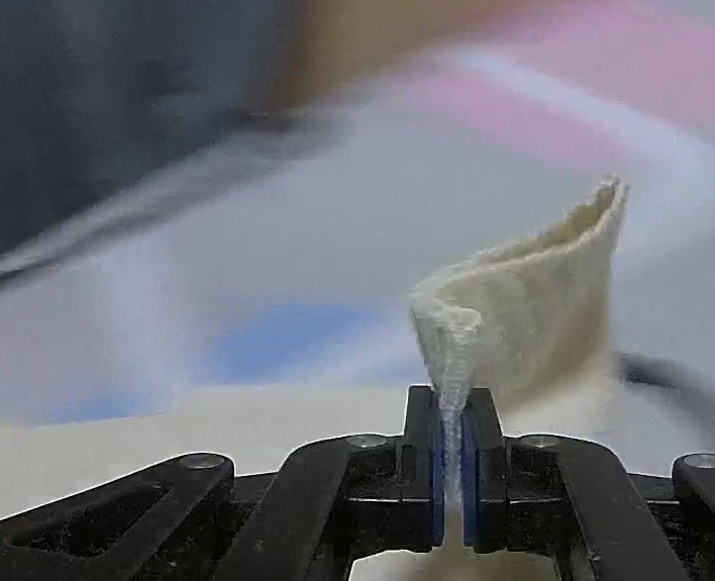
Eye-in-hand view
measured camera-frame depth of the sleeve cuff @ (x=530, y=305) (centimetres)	15.2
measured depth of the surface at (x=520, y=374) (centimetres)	15.0
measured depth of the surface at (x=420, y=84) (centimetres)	36.0
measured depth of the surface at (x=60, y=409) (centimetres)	24.9
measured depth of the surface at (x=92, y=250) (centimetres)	33.6
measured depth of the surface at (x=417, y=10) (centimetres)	118.4
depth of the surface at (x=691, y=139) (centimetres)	25.2
